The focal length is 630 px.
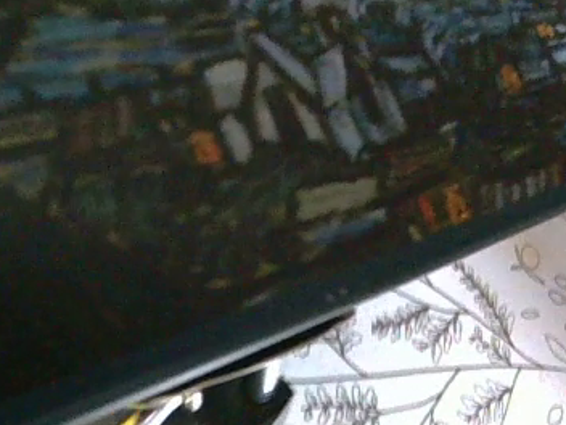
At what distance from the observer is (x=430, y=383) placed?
0.468 ft

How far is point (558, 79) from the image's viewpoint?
0.236ft

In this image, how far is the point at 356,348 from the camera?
136 mm

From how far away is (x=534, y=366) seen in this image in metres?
0.159

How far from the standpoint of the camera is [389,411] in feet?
0.444

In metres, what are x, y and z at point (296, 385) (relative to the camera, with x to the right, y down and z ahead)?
(0.003, 0.035, 0.126)

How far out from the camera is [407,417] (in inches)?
5.39

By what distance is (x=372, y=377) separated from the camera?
136mm

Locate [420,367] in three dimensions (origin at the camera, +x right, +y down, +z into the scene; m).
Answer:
(0.032, 0.036, 0.143)

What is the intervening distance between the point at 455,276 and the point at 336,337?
3.9 centimetres

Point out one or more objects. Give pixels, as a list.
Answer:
- blue painted tin (237, 103)

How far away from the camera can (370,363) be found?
137mm
